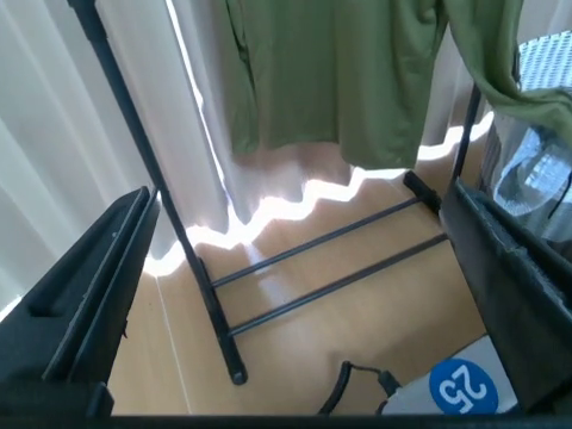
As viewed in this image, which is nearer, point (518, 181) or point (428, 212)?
point (518, 181)

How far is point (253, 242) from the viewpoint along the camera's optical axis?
1.233m

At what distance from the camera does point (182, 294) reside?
1147mm

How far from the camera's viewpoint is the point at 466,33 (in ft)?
1.851

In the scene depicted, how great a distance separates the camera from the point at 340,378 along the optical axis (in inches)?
35.65

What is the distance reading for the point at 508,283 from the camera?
0.149m

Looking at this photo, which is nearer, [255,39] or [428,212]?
[255,39]

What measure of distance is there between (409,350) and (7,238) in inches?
42.14

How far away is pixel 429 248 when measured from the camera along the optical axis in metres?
1.162

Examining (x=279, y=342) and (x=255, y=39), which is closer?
(x=255, y=39)

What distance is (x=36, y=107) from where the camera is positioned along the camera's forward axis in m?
0.783

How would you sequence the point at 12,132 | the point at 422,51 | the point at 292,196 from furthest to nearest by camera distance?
the point at 292,196, the point at 12,132, the point at 422,51

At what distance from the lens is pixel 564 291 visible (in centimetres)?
13.7

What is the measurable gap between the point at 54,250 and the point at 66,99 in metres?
0.468

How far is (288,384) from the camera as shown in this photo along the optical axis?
0.918 metres

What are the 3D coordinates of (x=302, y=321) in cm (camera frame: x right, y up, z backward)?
(3.8, -28.3, -103.0)

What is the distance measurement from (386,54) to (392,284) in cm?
65.3

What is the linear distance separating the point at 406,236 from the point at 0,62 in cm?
109.5

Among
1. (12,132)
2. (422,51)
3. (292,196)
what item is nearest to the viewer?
(422,51)

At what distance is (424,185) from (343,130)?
0.629 meters

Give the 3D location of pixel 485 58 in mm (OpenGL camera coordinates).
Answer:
(292, 229, -582)

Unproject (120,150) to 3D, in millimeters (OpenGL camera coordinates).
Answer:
(-398, 152, -907)

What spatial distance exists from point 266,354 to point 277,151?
0.538 meters
